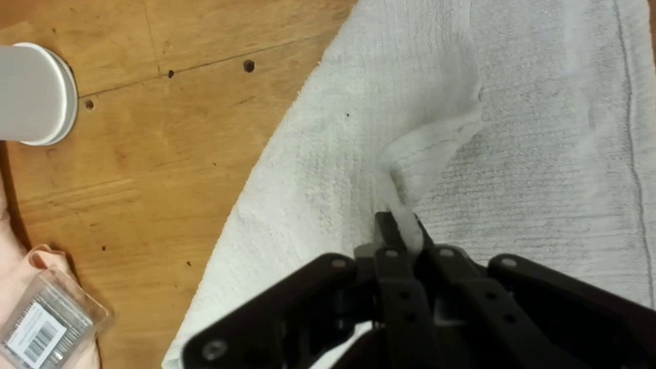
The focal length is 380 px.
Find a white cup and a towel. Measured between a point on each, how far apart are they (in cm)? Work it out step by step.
White cup: pixel (37, 82), depth ≈ 31.1 cm
Towel: pixel (536, 160), depth ≈ 24.3 cm
Offset in the image plane ≈ 38.1 cm
Depth offset = 31.1 − 24.3 = 6.8 cm
Distance = √(offset in the image plane² + depth offset²) = √(38.1² + 6.8²) = 38.7 cm
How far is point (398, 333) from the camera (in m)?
0.082
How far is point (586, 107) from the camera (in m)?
0.231
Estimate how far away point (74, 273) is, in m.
0.366
